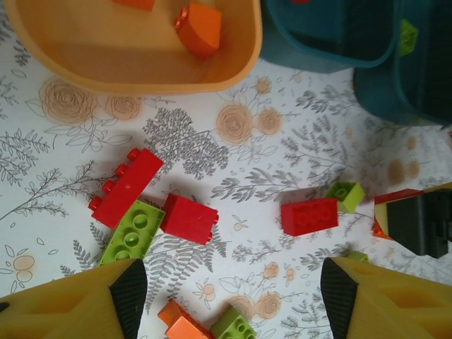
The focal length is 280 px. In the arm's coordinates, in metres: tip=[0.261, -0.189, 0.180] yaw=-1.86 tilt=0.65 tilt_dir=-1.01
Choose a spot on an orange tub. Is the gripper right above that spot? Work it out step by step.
Orange tub: at (110, 47)
Going straight down, the gripper lands at: (149, 215)
Gap right in the image: about -0.031 m
Gap up in the image: about 0.140 m
Image right, in the arm's axes = (cos(yaw), sin(yaw)) = (cos(-1.86), sin(-1.86)) = (-0.285, -0.958)
Image up, in the arm's axes = (-sin(yaw), cos(yaw)) = (0.958, -0.285)
Move = gap right * image right + gap up * image up = -0.031 * (-0.285, -0.958) + 0.140 * (0.958, -0.285) = (0.143, -0.010) m
New position = tip + move = (0.261, -0.189) + (0.143, -0.010) = (0.404, -0.199) m
Distance to move = sqrt(0.143^2 + (-0.010)^2) = 0.143 m
Lined up (within 0.02 m)? 0.143 >= 0.02, so no
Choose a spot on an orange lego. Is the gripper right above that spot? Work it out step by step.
Orange lego: at (198, 22)
Going straight down, the gripper lands at: (149, 215)
Gap right in the image: about 0.035 m
Gap up in the image: about 0.160 m
Image right, in the arm's axes = (cos(yaw), sin(yaw)) = (cos(-1.86), sin(-1.86)) = (-0.285, -0.958)
Image up, in the arm's axes = (-sin(yaw), cos(yaw)) = (0.958, -0.285)
Move = gap right * image right + gap up * image up = 0.035 * (-0.285, -0.958) + 0.160 * (0.958, -0.285) = (0.143, -0.079) m
New position = tip + move = (0.261, -0.189) + (0.143, -0.079) = (0.404, -0.268) m
Distance to move = sqrt(0.143^2 + (-0.079)^2) = 0.163 m
Lined up (within 0.02 m)? 0.163 >= 0.02, so no
